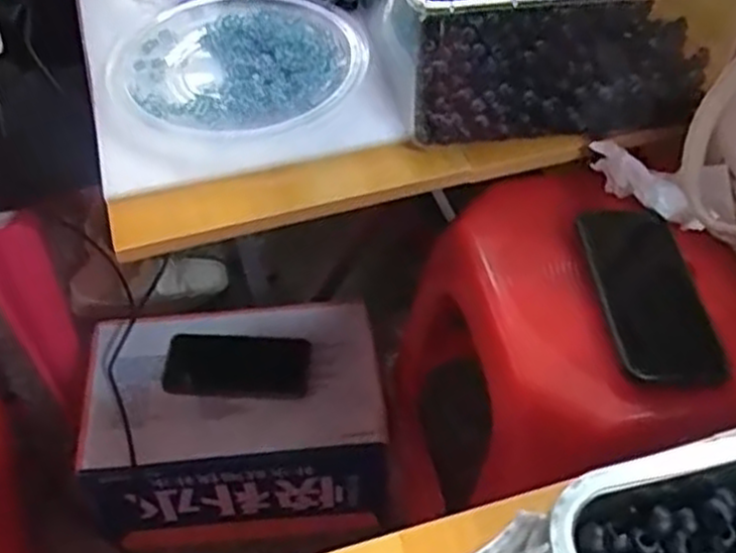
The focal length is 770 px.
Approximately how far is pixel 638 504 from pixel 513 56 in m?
0.412

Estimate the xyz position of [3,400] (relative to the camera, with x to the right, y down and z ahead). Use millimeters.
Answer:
(-466, 158, 960)

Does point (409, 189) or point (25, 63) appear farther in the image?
point (25, 63)

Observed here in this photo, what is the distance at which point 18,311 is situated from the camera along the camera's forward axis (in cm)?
91.1

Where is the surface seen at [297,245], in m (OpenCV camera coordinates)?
(-0.101, -0.044, 1.097)

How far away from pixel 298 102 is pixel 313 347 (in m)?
0.315

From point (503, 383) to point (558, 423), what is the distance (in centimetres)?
5.0

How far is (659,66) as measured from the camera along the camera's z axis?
0.664m

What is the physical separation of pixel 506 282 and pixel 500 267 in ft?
0.049

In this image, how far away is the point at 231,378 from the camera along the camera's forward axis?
0.870 metres

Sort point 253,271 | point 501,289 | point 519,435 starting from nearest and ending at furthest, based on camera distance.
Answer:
point 519,435, point 501,289, point 253,271

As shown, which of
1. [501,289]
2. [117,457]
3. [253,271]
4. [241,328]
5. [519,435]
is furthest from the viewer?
[253,271]

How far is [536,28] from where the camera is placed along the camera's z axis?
0.680 meters

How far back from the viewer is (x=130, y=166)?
63.8 cm

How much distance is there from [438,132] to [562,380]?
0.220 m

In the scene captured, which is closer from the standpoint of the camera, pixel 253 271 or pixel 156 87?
pixel 156 87

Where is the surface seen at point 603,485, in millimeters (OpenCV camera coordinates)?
(113, 101, 378)

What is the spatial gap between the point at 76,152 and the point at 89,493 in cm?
40.5

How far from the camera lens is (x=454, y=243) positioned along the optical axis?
683 millimetres

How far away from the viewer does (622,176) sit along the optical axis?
66.2cm

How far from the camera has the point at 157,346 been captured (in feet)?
2.894

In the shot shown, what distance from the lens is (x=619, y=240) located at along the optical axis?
2.447ft

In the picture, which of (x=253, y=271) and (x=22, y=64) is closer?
(x=22, y=64)
